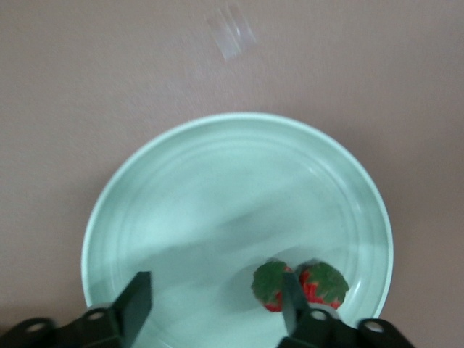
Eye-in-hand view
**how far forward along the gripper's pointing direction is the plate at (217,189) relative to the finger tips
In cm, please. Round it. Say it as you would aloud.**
Three centimetres.

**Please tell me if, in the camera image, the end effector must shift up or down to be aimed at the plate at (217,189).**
Up.

